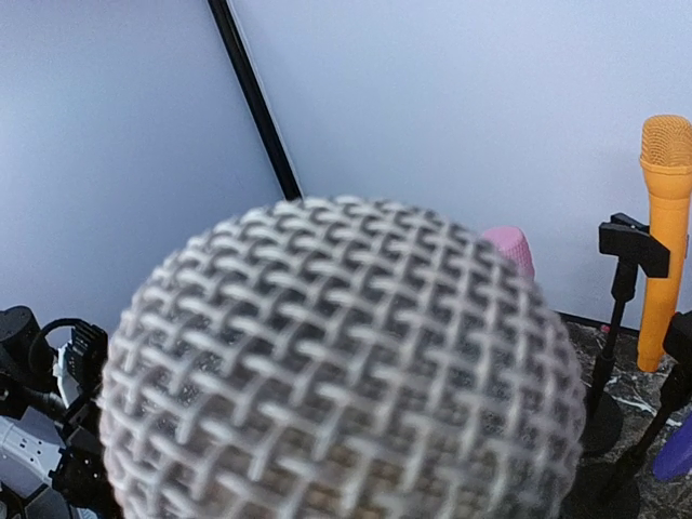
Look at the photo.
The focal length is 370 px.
Operator: From the camera's point of view, how much farther is the spot at x=257, y=159 than the spot at x=591, y=420 in cm?
Robot: 47.9 centimetres
Operator: In this picture, how far from the camera is the spot at x=161, y=172 in cm?
Robot: 69.4 centimetres
Operator: I want to know how far the spot at x=308, y=79 is from the camera. Answer in cm.
Robot: 68.3 centimetres
Operator: Tell me the distance from the camera to the spot at x=136, y=279. Answer in cm.
Robot: 69.0 centimetres
Operator: Which object, the spot at x=276, y=196 or the spot at x=120, y=107, has more distance to the camera?
Robot: The spot at x=276, y=196
